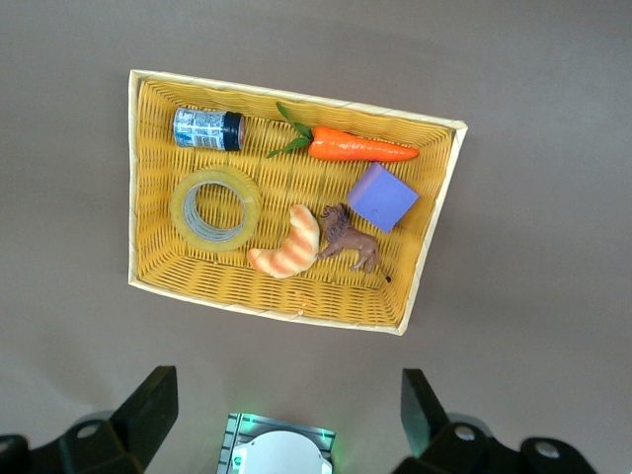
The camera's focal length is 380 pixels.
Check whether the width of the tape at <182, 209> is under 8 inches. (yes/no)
yes
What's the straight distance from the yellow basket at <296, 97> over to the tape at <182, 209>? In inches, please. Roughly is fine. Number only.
8
